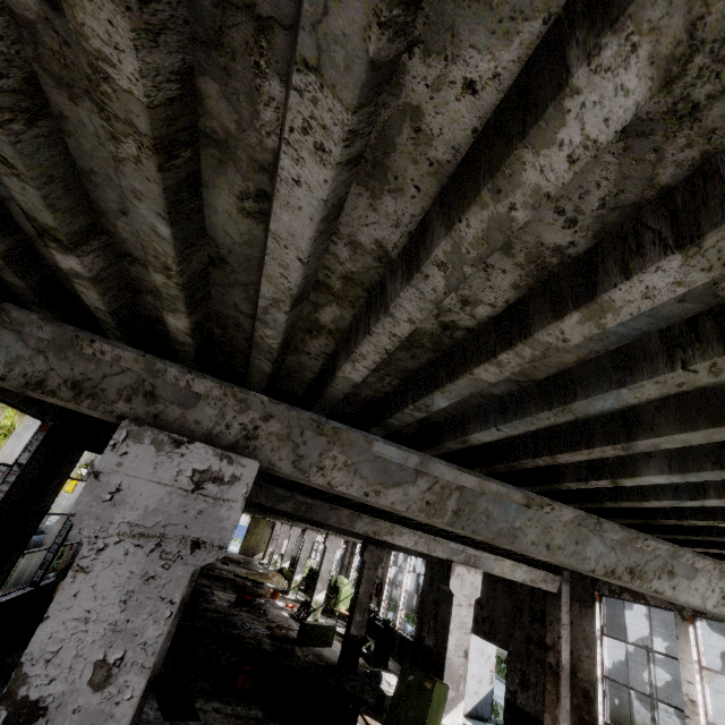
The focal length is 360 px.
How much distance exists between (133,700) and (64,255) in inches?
85.2

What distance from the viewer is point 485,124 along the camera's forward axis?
0.95 meters

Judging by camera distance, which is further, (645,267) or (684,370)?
(684,370)

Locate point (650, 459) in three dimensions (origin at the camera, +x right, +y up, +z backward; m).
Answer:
(1.86, -0.62, -2.33)

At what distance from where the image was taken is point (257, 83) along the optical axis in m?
1.01

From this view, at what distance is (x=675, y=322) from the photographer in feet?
4.51

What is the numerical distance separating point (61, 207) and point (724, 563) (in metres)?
5.30

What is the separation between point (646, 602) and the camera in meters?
7.58

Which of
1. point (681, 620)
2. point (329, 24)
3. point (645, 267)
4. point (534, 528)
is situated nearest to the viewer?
point (329, 24)

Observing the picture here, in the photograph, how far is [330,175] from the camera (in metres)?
1.01

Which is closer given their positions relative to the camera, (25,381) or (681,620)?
(25,381)

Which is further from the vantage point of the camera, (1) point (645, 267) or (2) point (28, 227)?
(2) point (28, 227)

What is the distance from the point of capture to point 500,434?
2.37m

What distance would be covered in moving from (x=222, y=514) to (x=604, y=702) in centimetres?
1035

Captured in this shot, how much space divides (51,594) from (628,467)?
37.4 ft

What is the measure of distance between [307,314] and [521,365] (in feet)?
3.67

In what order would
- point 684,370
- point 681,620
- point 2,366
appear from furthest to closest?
point 681,620, point 2,366, point 684,370

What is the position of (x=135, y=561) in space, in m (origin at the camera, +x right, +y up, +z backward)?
(-1.19, -1.04, -1.90)

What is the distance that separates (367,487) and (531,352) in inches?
60.9

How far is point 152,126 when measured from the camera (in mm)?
1030

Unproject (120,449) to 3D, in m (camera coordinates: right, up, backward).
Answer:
(-1.37, -0.49, -2.06)

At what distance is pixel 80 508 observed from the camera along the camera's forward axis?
191 centimetres

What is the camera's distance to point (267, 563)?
35.8m
